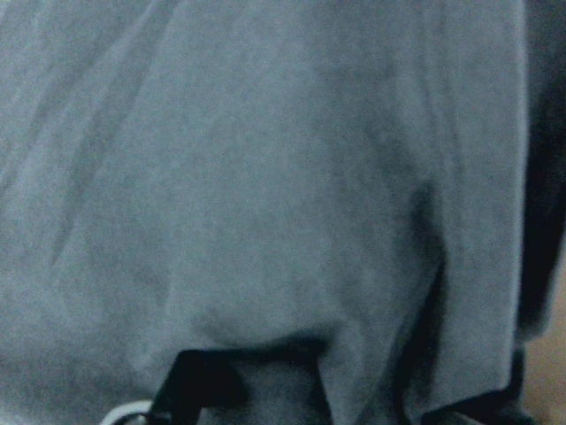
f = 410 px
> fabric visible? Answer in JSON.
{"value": true}
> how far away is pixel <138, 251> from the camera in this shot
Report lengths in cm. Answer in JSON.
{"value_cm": 16.7}
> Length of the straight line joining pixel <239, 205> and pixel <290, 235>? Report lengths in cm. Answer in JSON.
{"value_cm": 2.1}
